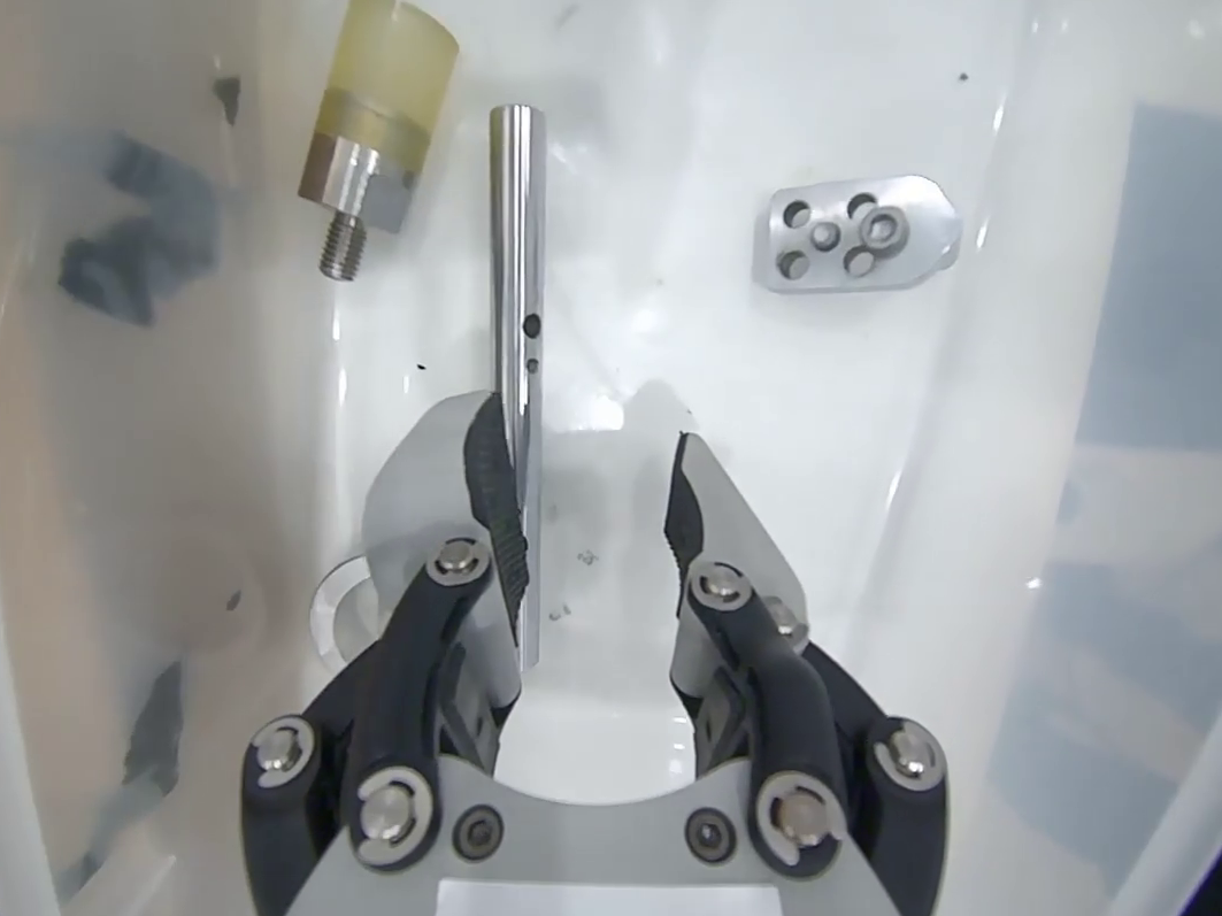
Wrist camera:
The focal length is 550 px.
<question>Along the camera's axes, how far is it from the threaded stud at (376, 133) to the steel rod at (517, 293) in each of left/right, up/down and forward/back? Measure in centimetres.</question>
<answer>Right: 2.8 cm, down: 2.9 cm, forward: 1.9 cm.</answer>
<question>Does the threaded stud span more than 1 cm in width?</question>
<answer>Yes.</answer>
